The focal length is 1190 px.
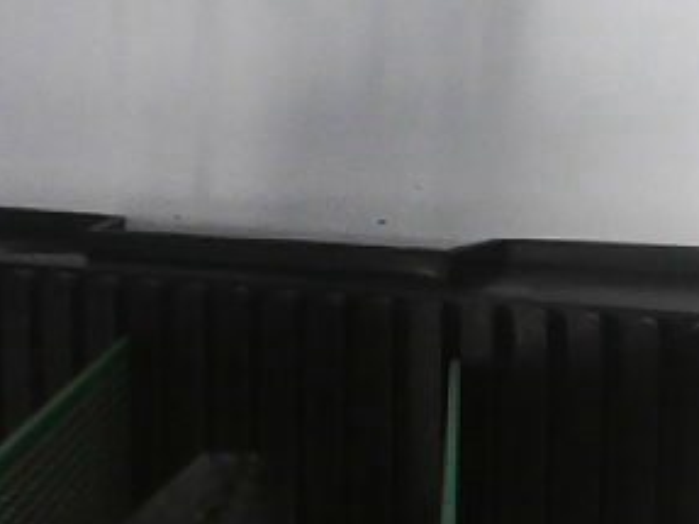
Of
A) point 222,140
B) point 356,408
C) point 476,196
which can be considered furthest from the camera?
point 222,140

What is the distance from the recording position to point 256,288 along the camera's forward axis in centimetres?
22.3

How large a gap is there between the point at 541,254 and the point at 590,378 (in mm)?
41

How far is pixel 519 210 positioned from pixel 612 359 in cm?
4.8

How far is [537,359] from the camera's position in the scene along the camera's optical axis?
198 millimetres

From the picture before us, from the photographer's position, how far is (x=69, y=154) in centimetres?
27.8

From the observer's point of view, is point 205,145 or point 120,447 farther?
point 205,145

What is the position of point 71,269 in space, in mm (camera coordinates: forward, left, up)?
(241, 53, -1)

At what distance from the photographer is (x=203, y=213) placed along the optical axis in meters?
0.26

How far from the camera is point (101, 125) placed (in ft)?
0.90

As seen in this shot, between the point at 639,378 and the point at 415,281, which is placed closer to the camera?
the point at 639,378

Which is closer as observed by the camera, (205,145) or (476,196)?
(476,196)

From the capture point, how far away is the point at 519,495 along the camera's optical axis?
0.662 ft

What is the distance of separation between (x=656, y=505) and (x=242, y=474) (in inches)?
3.92

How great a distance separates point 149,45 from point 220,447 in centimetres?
9.3

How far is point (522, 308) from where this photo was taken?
0.657 feet

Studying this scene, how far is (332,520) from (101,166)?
0.10m

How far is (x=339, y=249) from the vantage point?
0.24 meters

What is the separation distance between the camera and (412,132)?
0.792 feet

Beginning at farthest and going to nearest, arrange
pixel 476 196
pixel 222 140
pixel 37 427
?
1. pixel 222 140
2. pixel 476 196
3. pixel 37 427

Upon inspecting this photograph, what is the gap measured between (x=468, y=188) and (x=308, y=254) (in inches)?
1.35

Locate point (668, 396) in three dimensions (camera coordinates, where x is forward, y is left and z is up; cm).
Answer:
(18.9, -5.2, -2.2)

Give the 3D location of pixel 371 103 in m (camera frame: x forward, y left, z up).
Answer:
(0.245, -0.005, 0.032)
